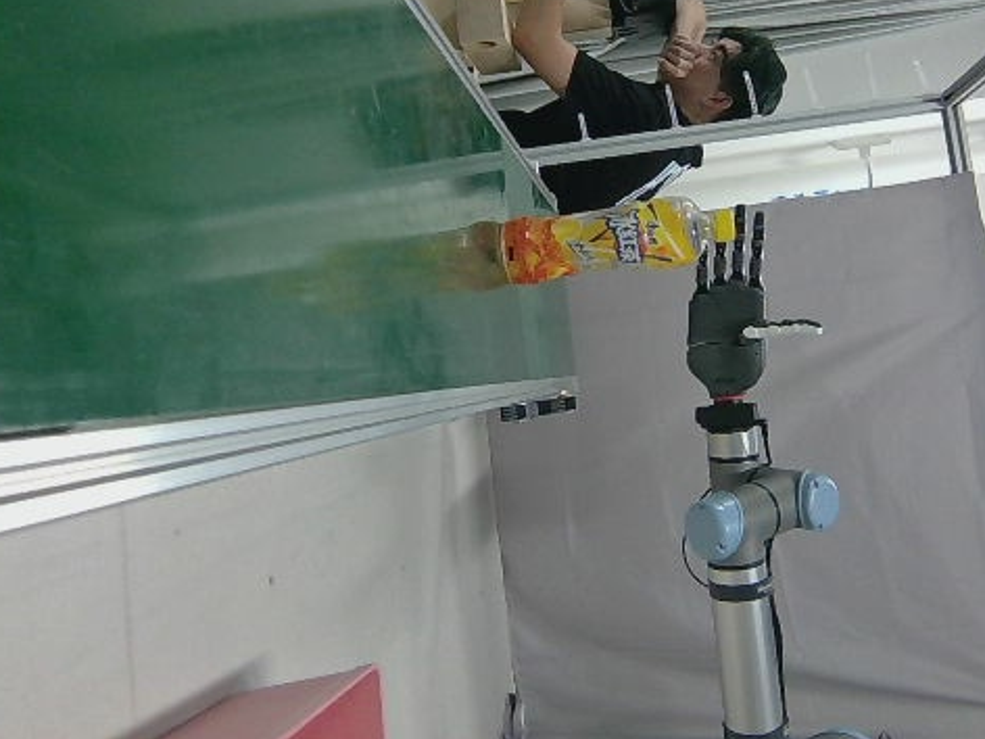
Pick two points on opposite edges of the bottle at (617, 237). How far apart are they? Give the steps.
True size ≈ 6.1 cm
Edges: (614, 209), (621, 267)
Size in pixels = √((621 − 614)² + (267 − 209)²) = 58 px
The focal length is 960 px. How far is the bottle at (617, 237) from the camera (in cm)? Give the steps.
Distance = focal length × true size / size in pixels = 960 × 6.1 / 58 = 101.0 cm
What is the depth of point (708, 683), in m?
1.623
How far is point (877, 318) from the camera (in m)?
1.695
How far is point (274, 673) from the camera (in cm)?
76.3
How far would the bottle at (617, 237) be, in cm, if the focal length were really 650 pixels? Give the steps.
Distance = focal length × true size / size in pixels = 650 × 6.1 / 58 = 68.4 cm
